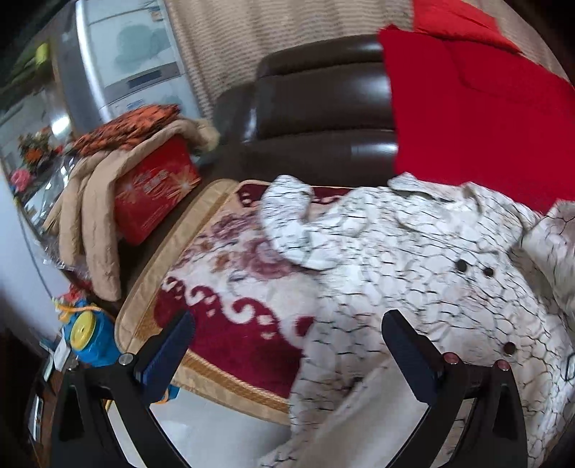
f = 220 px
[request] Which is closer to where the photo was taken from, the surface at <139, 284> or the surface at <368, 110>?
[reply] The surface at <139, 284>
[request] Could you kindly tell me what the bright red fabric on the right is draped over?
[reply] The bright red fabric is draped over the dark padded headboard.
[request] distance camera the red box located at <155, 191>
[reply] Around 472 mm
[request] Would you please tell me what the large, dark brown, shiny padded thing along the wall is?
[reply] A padded headboard
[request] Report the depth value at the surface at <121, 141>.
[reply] Around 345 mm
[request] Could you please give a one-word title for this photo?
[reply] Bedroom
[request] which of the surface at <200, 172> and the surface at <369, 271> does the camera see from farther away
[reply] The surface at <200, 172>
